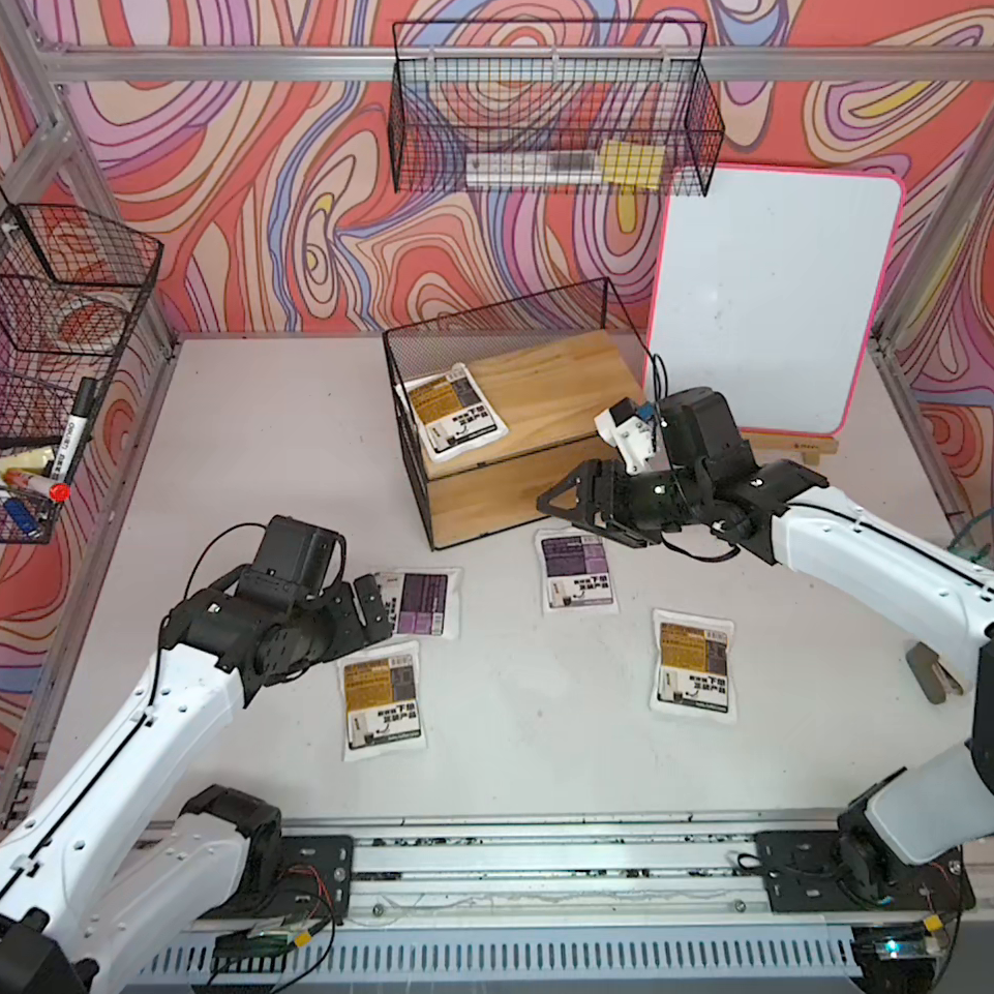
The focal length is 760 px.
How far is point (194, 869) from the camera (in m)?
0.579
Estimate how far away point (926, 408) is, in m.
1.184
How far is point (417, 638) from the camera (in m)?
0.899
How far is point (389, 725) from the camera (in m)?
0.835
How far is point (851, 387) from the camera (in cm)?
100.9
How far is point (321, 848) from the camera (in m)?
0.759
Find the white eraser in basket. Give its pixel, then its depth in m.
(555, 166), 0.841 m
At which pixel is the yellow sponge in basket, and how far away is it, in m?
(649, 162), 0.926 m
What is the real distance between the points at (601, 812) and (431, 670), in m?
0.237
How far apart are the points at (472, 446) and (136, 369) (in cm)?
63.4
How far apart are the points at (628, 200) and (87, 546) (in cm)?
90.0
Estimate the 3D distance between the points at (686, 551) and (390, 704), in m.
0.377
